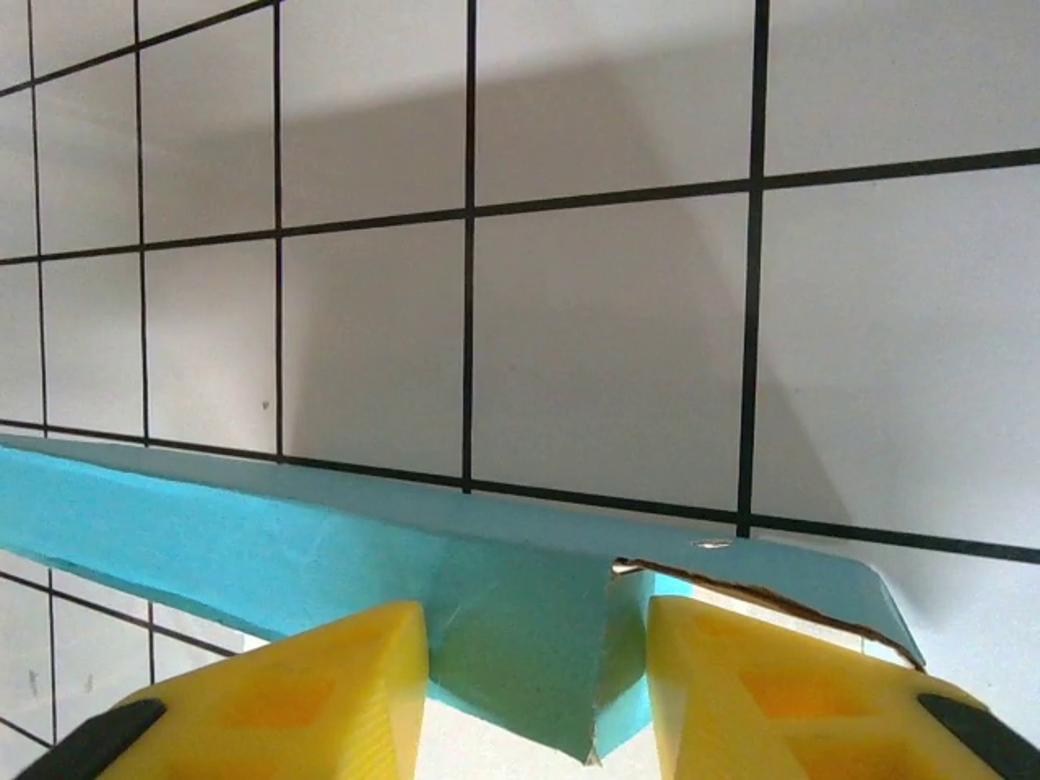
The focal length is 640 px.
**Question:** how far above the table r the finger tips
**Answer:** 0.121 m

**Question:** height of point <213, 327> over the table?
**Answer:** 0.000 m

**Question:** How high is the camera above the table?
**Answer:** 0.202 m

